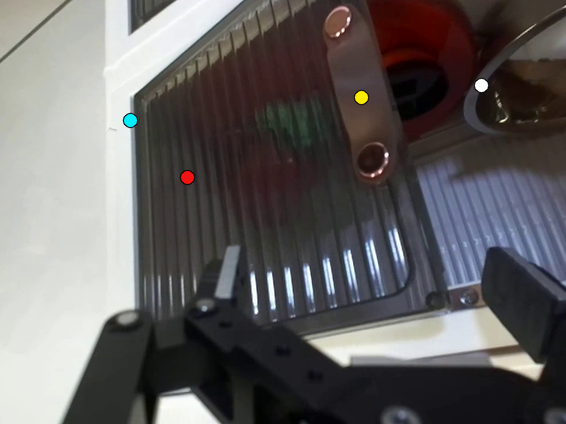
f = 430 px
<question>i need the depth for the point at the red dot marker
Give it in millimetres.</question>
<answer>291 mm</answer>
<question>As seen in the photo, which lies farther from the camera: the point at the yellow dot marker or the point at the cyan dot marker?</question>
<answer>the point at the cyan dot marker</answer>
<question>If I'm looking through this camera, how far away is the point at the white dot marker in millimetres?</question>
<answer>348 mm</answer>
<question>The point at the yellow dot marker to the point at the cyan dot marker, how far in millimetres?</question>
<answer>202 mm</answer>
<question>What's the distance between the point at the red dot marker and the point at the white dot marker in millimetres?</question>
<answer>245 mm</answer>
